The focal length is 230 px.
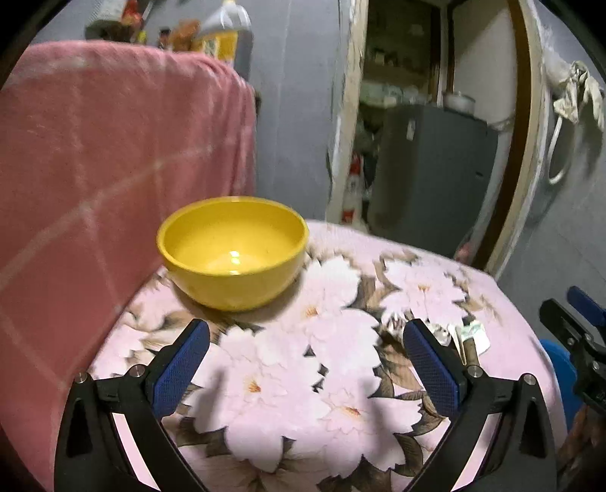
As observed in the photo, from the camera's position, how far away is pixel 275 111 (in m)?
0.502

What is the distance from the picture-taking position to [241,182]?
428mm

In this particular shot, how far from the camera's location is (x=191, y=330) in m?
0.092

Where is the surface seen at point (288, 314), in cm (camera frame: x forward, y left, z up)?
(20.4, 1.4, -5.3)

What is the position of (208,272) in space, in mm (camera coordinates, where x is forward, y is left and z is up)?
(145, 63, -11)

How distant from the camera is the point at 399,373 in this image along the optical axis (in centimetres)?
15.8

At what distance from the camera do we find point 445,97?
84.2cm

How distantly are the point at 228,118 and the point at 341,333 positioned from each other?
0.335m

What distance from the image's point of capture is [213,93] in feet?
0.774

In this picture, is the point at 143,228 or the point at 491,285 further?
the point at 491,285

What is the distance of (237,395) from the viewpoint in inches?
5.15

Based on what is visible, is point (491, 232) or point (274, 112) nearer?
point (274, 112)

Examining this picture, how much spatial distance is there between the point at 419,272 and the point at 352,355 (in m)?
0.122

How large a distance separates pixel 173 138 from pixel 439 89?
1.931 meters

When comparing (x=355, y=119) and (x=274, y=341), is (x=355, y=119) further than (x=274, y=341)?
Yes

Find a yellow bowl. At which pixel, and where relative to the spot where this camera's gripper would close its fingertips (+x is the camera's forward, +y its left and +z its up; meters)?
[232,254], offset (0.125, 0.081, 0.036)

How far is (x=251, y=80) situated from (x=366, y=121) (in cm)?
108.5

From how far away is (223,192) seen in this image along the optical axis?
0.366 m

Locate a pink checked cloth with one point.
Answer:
(95, 170)
